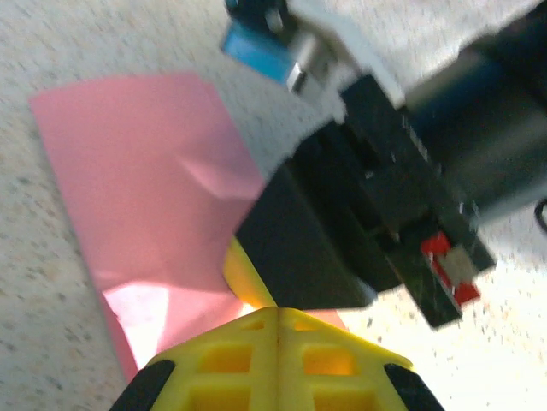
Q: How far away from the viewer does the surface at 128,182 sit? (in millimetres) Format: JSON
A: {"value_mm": 171}
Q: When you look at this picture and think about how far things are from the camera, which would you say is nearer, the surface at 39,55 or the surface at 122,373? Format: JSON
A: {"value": "surface at 122,373"}
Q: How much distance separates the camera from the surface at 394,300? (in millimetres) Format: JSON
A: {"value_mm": 178}
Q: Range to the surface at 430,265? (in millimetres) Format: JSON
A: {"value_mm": 85}
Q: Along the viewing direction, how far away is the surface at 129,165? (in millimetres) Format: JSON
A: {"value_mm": 175}
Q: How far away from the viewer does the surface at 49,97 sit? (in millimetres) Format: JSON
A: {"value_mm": 180}
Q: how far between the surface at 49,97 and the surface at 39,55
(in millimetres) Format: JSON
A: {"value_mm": 31}
